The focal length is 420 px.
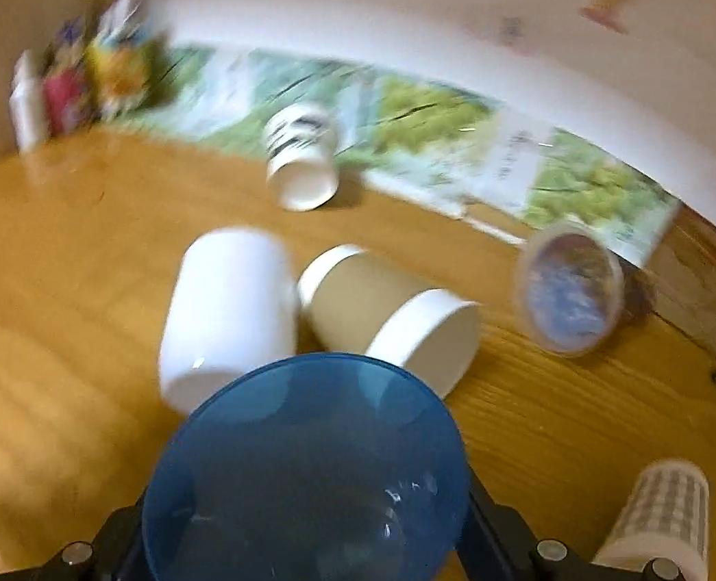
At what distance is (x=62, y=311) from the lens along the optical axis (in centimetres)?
22.4

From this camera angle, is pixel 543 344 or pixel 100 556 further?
pixel 543 344

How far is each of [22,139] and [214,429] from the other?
0.577m

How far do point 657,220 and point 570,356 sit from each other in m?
0.251

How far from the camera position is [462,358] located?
207mm

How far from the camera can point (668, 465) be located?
0.556 feet

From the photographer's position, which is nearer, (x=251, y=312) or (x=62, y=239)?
(x=251, y=312)

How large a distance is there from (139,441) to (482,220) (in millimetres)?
348

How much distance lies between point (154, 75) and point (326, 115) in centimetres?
36.2

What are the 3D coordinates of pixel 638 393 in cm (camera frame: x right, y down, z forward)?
(21.5, 6.7, 26.2)

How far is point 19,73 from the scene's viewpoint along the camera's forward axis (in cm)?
35.4

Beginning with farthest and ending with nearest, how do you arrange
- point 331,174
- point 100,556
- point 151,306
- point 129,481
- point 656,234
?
1. point 656,234
2. point 331,174
3. point 151,306
4. point 129,481
5. point 100,556

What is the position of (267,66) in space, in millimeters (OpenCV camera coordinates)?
(-104, -287, 471)

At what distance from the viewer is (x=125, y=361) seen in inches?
8.11

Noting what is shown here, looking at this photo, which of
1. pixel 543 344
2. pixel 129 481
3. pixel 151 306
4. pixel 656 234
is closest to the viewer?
pixel 129 481

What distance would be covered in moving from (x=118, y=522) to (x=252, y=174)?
1.197 ft

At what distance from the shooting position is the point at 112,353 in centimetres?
20.8

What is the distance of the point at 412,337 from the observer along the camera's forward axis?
176 mm

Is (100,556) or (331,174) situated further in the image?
(331,174)

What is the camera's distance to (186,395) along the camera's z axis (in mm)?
171

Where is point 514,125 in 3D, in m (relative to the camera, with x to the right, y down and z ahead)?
(0.168, -0.180, 0.408)

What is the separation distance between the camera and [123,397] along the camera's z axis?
18.9cm

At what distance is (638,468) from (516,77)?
0.370 meters
